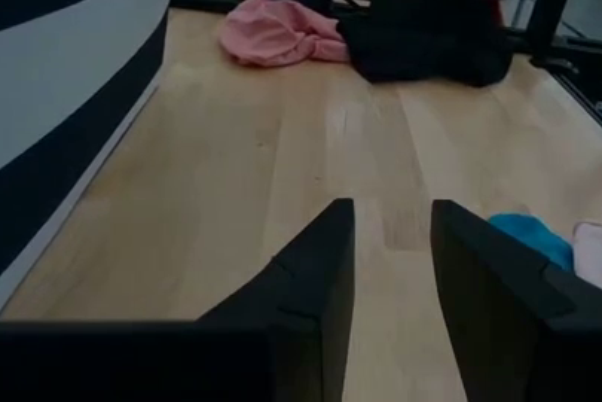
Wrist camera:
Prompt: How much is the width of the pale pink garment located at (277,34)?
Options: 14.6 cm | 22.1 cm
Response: 14.6 cm

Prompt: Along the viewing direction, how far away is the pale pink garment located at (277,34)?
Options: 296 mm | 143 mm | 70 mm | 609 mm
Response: 609 mm

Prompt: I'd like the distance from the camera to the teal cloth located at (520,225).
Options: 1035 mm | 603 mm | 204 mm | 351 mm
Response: 351 mm

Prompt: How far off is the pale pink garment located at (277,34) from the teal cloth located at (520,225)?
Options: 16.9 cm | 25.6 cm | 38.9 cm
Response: 38.9 cm

